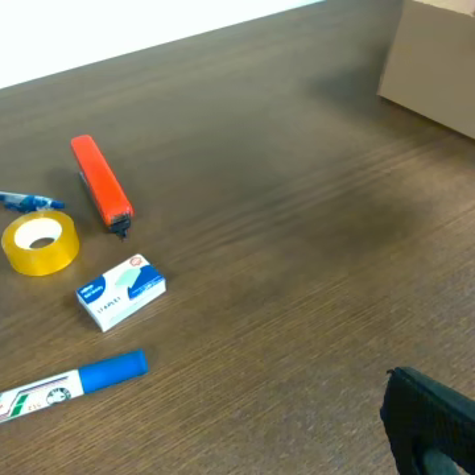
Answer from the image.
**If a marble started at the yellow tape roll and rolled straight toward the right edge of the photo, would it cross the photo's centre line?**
Yes

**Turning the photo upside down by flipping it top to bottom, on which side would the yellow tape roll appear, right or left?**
Left

